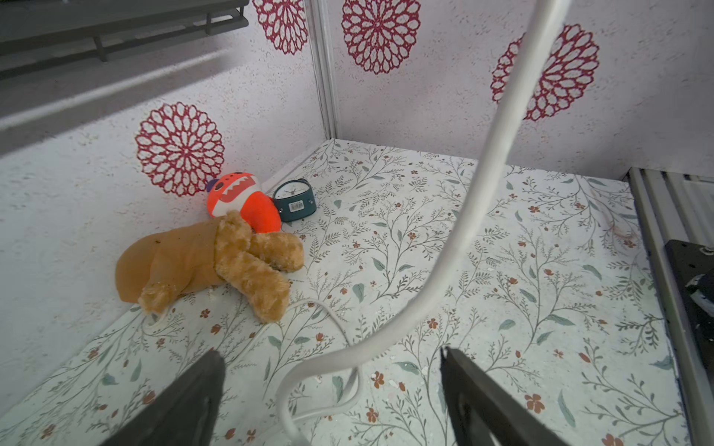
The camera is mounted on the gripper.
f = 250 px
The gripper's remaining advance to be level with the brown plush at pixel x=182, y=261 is 25 cm.
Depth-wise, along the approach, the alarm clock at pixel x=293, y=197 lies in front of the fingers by 42 cm.
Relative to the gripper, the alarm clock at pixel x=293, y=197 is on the left.
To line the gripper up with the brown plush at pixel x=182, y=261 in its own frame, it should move 24 cm to the left and 13 cm down.
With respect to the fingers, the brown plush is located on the left.
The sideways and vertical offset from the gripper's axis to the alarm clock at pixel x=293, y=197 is 10 cm to the left and 11 cm down.
